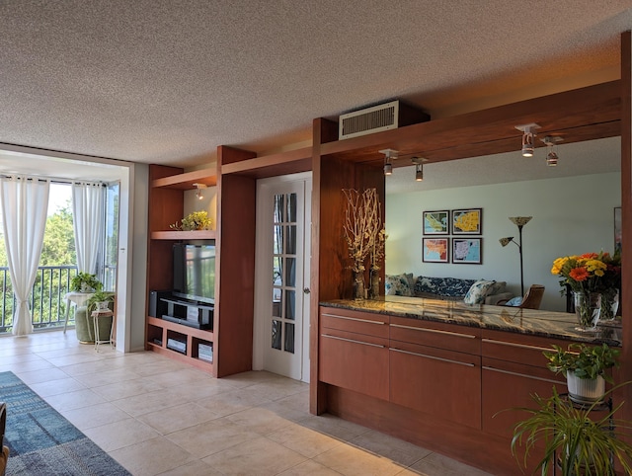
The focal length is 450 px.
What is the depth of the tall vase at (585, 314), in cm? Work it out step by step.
Edge pixels: (587, 292), (587, 331)
Physical size ≈ 21.3 cm
Size in the image = 331 − 292 = 39 px
Depth = focal length × physical size ÷ size in the image = 450 × 21.3 ÷ 39 = 245.8 cm
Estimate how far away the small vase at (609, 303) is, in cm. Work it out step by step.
Edge pixels: (611, 289), (608, 321)
Physical size ≈ 17.6 cm
Size in the image = √((611 − 608)² + (321 − 289)²) = 32 px
Depth = focal length × physical size ÷ size in the image = 450 × 17.6 ÷ 32 = 247.5 cm
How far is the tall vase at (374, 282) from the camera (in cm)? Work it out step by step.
Edge pixels: (374, 269), (374, 299)
Physical size ≈ 24.9 cm
Size in the image = 299 − 269 = 30 px
Depth = focal length × physical size ÷ size in the image = 450 × 24.9 ÷ 30 = 373.5 cm
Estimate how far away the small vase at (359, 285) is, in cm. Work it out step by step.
Edge pixels: (358, 271), (360, 299)
Physical size ≈ 23.3 cm
Size in the image = √((360 − 358)² + (299 − 271)²) = 28 px
Depth = focal length × physical size ÷ size in the image = 450 × 23.3 ÷ 28 = 374.5 cm
